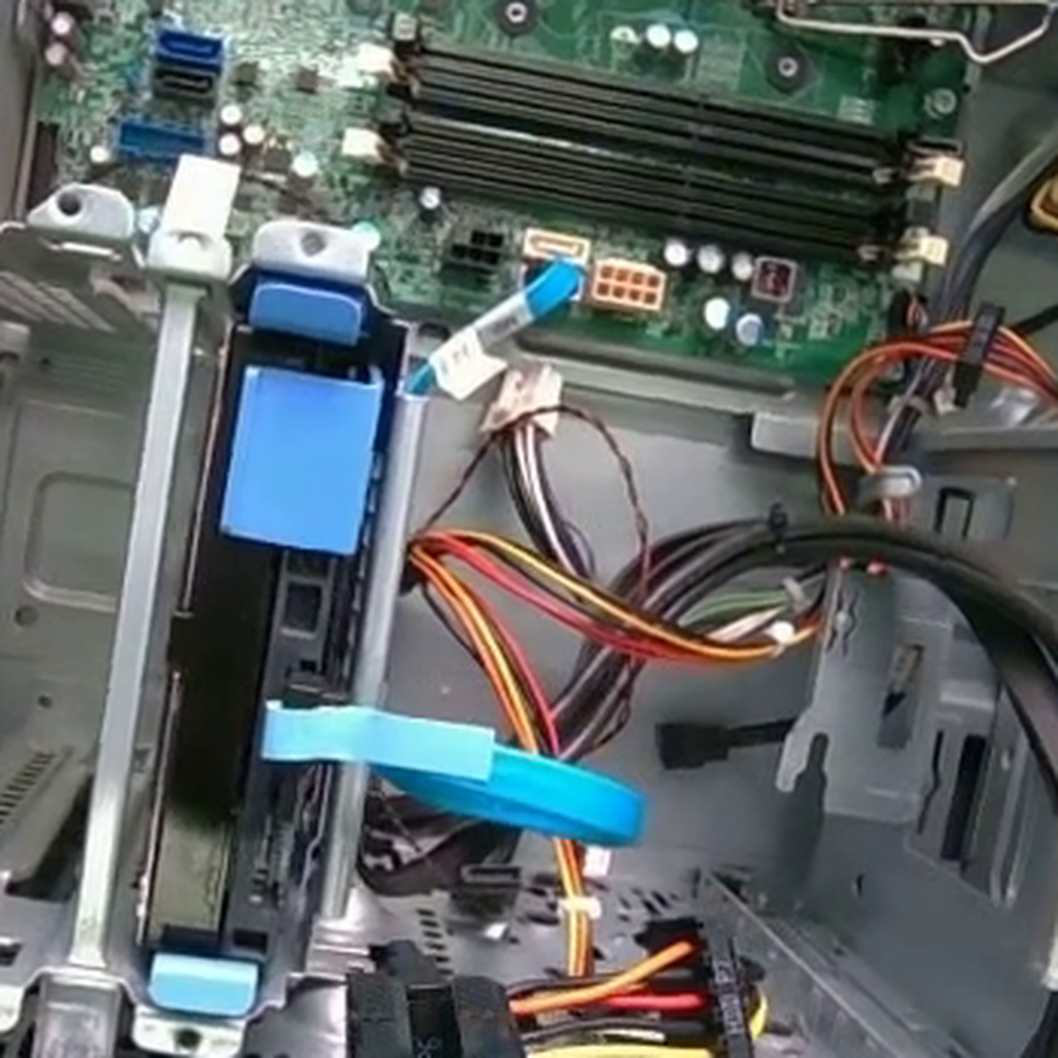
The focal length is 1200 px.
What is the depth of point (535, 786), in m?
0.177
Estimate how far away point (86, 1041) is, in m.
0.187
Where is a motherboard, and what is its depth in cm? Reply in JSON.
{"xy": [489, 46], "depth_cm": 31.4}
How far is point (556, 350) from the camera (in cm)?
33.0
